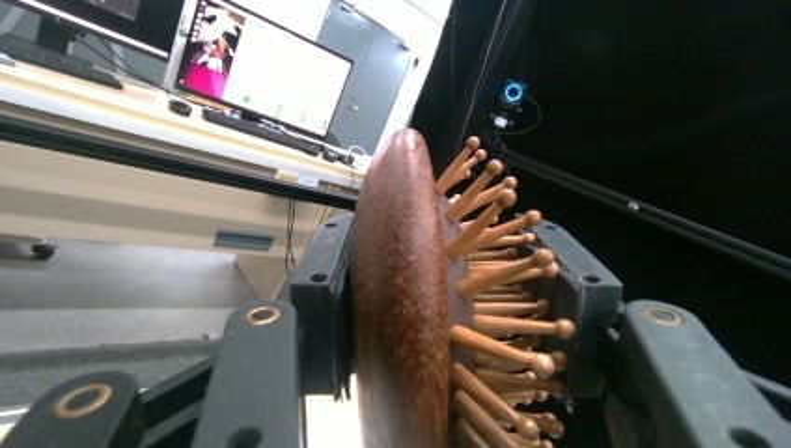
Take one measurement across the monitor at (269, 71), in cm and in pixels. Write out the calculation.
True size ≈ 59.9 cm
Edges: (187, 38), (338, 99)
Size in pixels = √((338 - 187)² + (99 - 38)²) = 163 px
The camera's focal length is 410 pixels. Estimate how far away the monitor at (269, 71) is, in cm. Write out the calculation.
Depth = focal length × true size / size in pixels = 410 × 59.9 / 163 = 150.7 cm
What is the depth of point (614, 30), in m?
1.209
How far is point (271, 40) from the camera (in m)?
1.545
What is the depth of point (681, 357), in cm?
6.1
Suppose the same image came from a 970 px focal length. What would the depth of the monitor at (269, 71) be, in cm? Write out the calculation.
Depth = focal length × true size / size in pixels = 970 × 59.9 / 163 = 356.5 cm
